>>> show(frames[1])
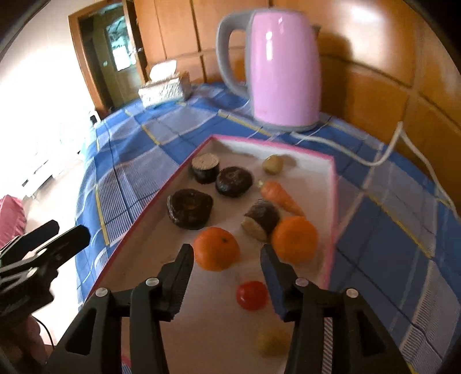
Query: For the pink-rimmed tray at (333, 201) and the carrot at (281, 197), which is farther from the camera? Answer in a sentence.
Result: The carrot, it's more distant.
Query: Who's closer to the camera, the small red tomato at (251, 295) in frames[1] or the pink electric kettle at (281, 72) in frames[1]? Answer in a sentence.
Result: The small red tomato is closer to the camera.
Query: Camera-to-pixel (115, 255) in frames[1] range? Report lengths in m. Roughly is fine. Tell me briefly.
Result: Maybe 0.15 meters.
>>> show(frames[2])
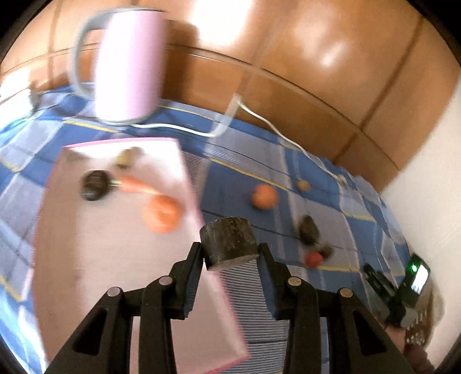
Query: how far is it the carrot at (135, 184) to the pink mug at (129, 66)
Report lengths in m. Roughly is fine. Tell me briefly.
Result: Approximately 0.21 meters.
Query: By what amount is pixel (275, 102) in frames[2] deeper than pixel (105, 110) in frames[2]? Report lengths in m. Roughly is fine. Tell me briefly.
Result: 0.18 meters behind.
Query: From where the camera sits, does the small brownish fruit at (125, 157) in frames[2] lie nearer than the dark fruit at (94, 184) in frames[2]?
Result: No
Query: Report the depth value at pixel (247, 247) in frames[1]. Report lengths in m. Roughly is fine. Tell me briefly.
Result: 0.17 meters or so.
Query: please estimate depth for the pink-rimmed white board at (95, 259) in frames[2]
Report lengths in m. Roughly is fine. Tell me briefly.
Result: Somewhere near 0.14 meters.
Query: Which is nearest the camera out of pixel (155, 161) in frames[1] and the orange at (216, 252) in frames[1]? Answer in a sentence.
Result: The orange at (216, 252) in frames[1] is closer to the camera.
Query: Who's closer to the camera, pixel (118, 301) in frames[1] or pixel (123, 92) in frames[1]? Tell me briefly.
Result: Pixel (118, 301) in frames[1], by the look of it.
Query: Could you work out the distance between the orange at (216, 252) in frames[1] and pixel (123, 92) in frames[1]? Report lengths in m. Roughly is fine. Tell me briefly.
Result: Looks like 4.32 meters.
